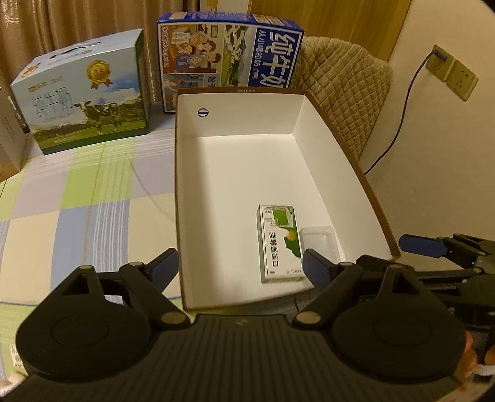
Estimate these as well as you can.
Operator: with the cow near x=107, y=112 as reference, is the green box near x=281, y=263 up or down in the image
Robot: down
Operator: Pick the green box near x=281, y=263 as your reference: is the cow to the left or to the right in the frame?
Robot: left
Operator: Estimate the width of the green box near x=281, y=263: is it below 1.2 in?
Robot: no
